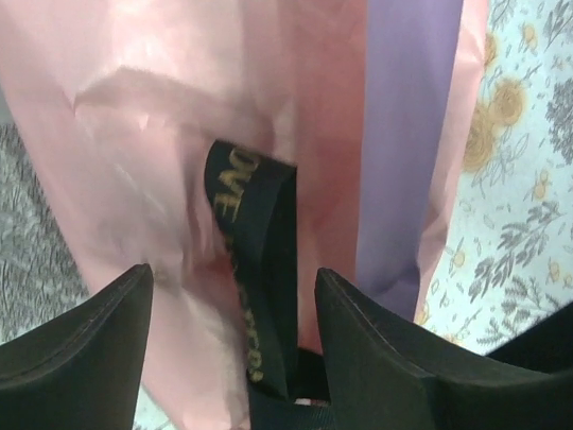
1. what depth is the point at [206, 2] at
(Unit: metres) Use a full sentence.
The point at [206, 2] appears at a camera distance of 0.149 m.
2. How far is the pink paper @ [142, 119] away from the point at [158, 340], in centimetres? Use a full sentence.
The pink paper @ [142, 119] and the point at [158, 340] are 8.0 cm apart.
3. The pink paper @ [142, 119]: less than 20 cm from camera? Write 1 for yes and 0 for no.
1
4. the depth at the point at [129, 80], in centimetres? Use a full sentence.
From the lens, the point at [129, 80] is about 14.4 cm away.
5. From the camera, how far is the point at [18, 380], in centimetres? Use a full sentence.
The distance from the camera to the point at [18, 380] is 5.9 cm.
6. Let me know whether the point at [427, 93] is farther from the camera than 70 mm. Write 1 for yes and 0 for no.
1
